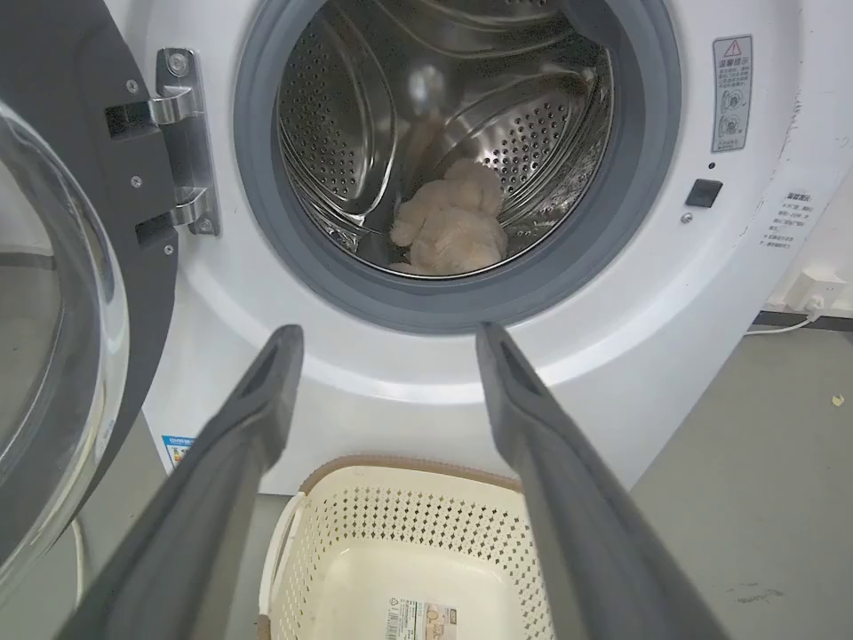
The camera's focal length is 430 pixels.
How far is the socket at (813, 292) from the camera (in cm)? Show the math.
True size ≈ 11.7 cm
Endpoints: (801, 312), (829, 269)
Size in the image = √((829 - 801)² + (312 - 269)²) = 51 px
Distance from the camera = focal length · true size / size in the image = 430 · 11.7 / 51 = 98.6 cm
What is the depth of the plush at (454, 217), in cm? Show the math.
True size ≈ 15.1 cm
Endpoints: (395, 219), (497, 216)
Size in the image = √((497 - 395)² + (219 - 216)²) = 102 px
Distance from the camera = focal length · true size / size in the image = 430 · 15.1 / 102 = 63.7 cm
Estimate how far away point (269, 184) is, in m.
0.351
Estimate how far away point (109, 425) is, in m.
0.232
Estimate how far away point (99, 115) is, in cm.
24.5
